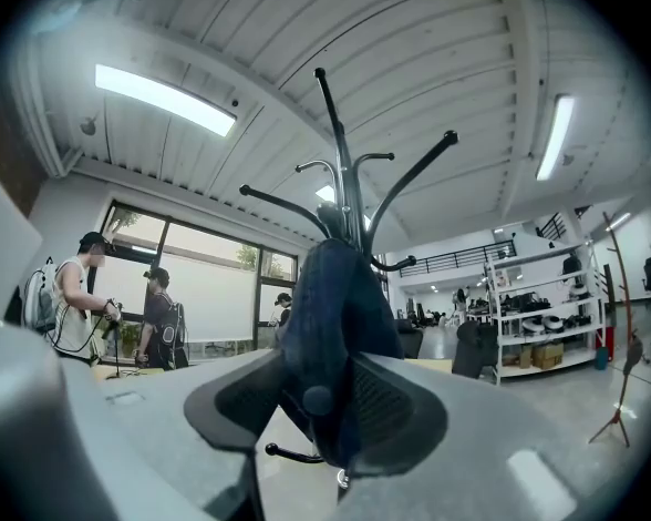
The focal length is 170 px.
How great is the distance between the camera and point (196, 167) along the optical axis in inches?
61.95

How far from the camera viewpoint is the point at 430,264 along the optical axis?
511.4 centimetres

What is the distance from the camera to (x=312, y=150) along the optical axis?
5.162ft

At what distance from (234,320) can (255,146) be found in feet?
8.528

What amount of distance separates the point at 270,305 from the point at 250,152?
2561mm

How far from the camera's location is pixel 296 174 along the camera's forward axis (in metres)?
1.902

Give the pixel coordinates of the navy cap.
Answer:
[338, 315]

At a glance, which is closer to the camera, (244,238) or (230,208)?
(230,208)

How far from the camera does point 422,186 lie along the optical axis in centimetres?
202.6

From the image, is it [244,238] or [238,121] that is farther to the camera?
[244,238]

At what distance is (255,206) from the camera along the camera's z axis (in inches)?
96.95

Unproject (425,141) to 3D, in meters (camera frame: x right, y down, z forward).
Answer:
(1.033, -1.232, 1.386)

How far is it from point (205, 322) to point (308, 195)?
98.60 inches

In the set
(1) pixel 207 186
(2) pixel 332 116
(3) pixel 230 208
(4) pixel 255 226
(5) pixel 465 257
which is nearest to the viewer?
(2) pixel 332 116

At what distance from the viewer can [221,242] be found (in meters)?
2.635

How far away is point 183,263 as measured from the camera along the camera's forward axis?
6.876ft

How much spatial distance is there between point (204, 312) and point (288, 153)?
2541 mm

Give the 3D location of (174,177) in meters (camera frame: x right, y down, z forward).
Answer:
(-1.969, -1.118, 1.613)
